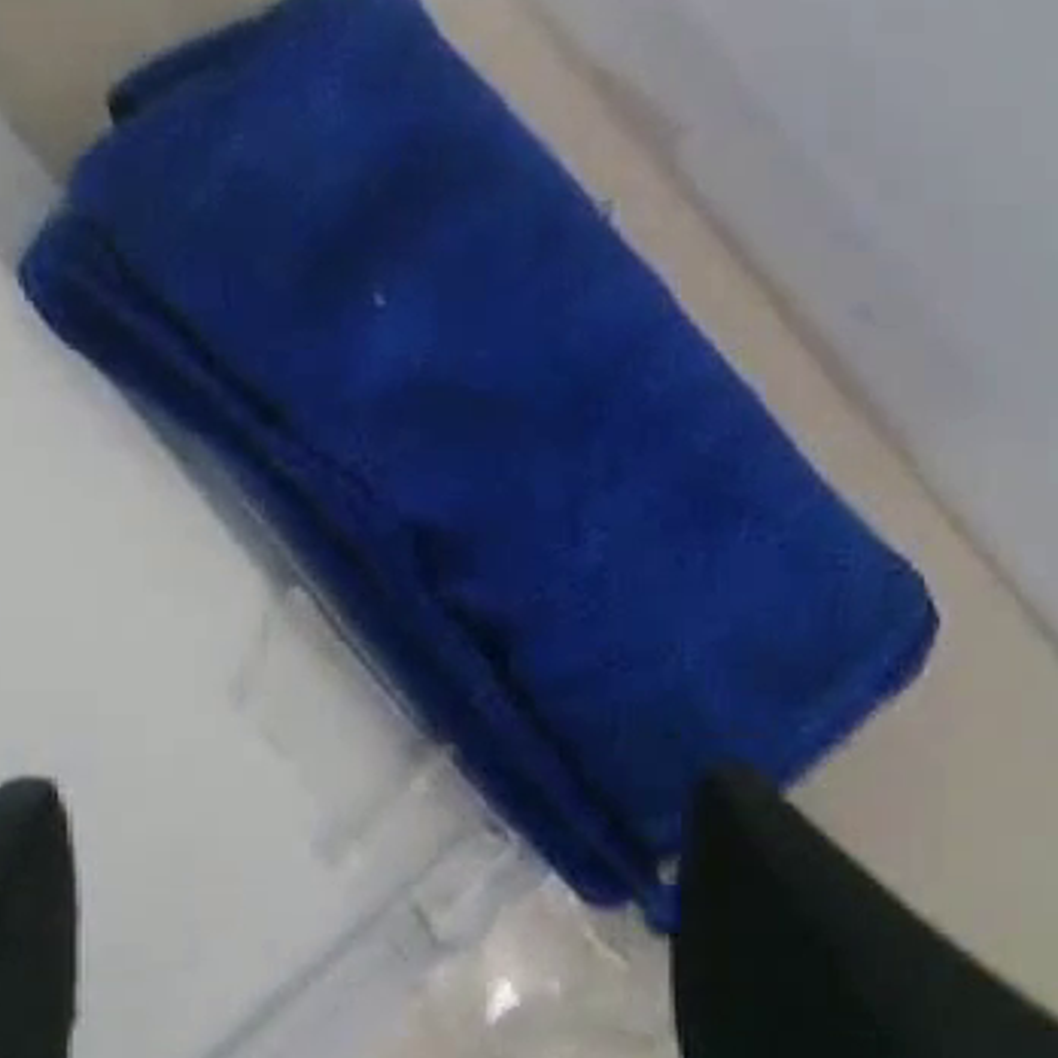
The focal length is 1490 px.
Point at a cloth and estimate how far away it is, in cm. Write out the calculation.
Pixel: (466, 439)
Opposite edges: (144, 64), (799, 775)
Apparent span = sqrt((799 - 144)^2 + (775 - 64)^2) = 967 px
Physical span: about 14.3 cm
Distance from the camera = focal length * physical span / apparent span = 1490 * 14.3 / 967 = 22.0 cm
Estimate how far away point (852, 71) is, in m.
0.240
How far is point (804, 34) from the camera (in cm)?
24.3
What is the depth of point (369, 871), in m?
0.231
